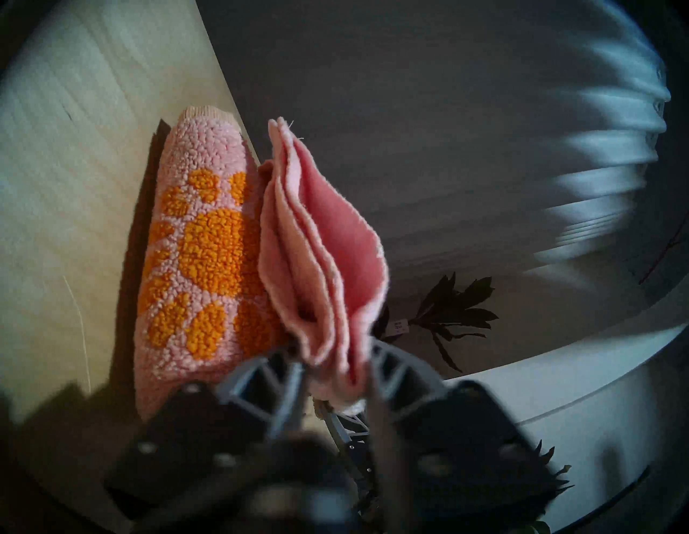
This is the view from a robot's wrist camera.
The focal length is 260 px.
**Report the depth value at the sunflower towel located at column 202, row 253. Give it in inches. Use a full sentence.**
Relative to the camera, the sunflower towel located at column 202, row 253 sits at a depth of 4.1 in.

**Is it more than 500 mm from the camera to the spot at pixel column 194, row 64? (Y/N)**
N

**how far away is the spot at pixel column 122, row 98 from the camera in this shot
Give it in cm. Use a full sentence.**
The z-distance from the camera to the spot at pixel column 122, row 98 is 11.0 cm.

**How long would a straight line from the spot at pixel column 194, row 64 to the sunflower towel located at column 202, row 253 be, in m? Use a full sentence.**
The vector from the spot at pixel column 194, row 64 to the sunflower towel located at column 202, row 253 has a length of 0.202 m.

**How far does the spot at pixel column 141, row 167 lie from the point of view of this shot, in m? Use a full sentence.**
Relative to the camera, the spot at pixel column 141, row 167 sits at a depth of 0.123 m.

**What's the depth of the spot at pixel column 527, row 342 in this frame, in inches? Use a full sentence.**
From where the picture was taken, the spot at pixel column 527, row 342 is about 57.9 in away.

